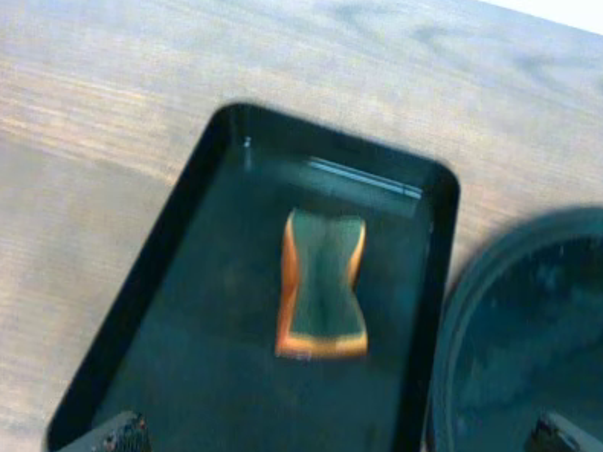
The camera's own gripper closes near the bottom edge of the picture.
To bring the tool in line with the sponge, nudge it left.
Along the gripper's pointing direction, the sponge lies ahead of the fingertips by 20.7 cm.
